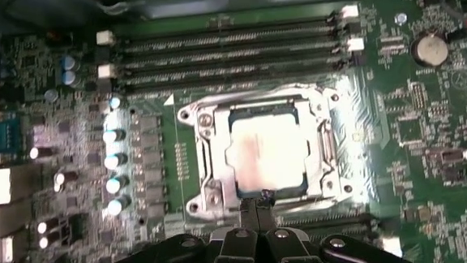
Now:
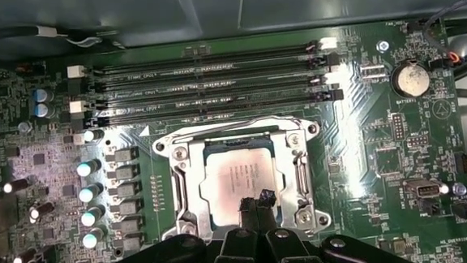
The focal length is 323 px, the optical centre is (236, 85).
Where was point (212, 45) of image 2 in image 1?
[236, 16]
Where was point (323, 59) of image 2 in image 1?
[344, 29]
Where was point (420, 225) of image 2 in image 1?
[444, 193]
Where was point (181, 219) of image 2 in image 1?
[206, 186]
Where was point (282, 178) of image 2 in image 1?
[307, 144]
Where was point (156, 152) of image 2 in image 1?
[180, 120]
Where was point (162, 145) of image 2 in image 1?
[187, 114]
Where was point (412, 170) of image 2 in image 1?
[434, 138]
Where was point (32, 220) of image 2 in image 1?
[56, 188]
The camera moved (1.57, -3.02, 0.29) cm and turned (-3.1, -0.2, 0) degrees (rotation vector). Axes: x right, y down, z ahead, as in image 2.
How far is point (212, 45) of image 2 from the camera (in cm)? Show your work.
Match in image 1: (236, 16)
Lens distortion: small
With the camera's turn undone = (236, 16) rotated by (3.1, 0.2, 0) degrees = (237, -3)
Parallax in y = -3 − 45 = -48 px
Pixels from centre = -3 − 85 = -88 px
Depth = (focal length × move down − pixels from centre × move ahead) ÷ parallax = (323 × (-3.02) − (-88) × 0.29) ÷ (-48) = (-975.46 − (-25.52)) ÷ (-48) = -949.94 ÷ (-48) = 19.8 cm
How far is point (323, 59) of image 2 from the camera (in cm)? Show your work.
Match in image 1: (344, 29)
Lens distortion: small
With the camera's turn undone = (344, 29) rotated by (3.1, 0.2, 0) degrees = (346, 11)
Parallax in y = 11 − 59 = -48 px
Pixels from centre = 11 − 85 = -74 px
Depth = (focal length × move down − pixels from centre × move ahead) ÷ parallax = (323 × (-3.02) − (-74) × 0.29) ÷ (-48) = (-975.46 − (-21.46)) ÷ (-48) = -954 ÷ (-48) = 19.9 cm
